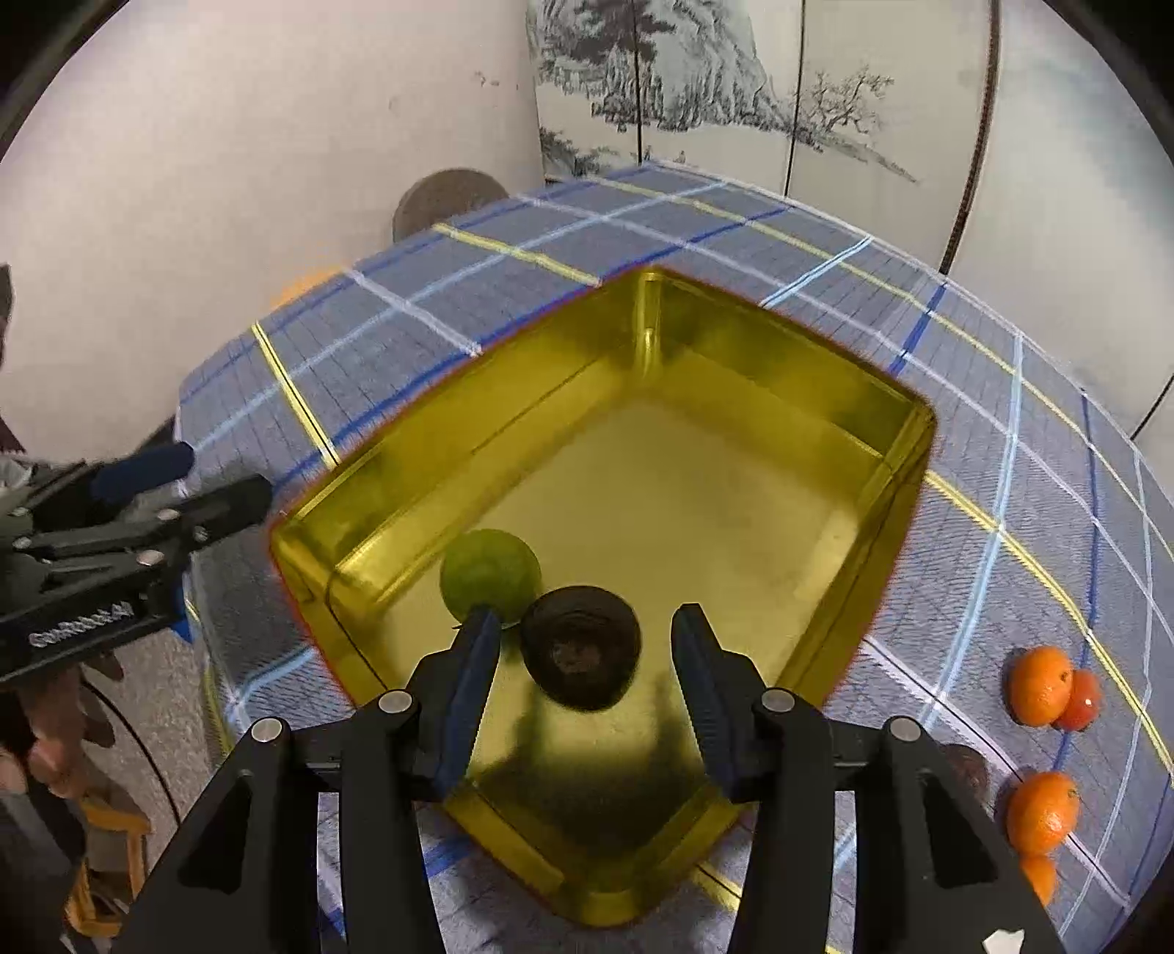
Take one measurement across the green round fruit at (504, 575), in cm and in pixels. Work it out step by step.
Actual size ≈ 3.6 cm
Edge pixels: (439, 574), (541, 577)
Size in pixels = √((541 − 439)² + (577 − 574)²) = 102 px
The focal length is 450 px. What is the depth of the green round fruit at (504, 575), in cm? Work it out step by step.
Depth = focal length × actual size / size in pixels = 450 × 3.6 / 102 = 15.9 cm
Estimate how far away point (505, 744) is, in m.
0.14
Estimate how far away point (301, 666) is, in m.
0.16
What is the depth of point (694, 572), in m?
0.18
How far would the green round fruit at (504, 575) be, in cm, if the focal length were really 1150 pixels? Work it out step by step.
Depth = focal length × actual size / size in pixels = 1150 × 3.6 / 102 = 40.6 cm
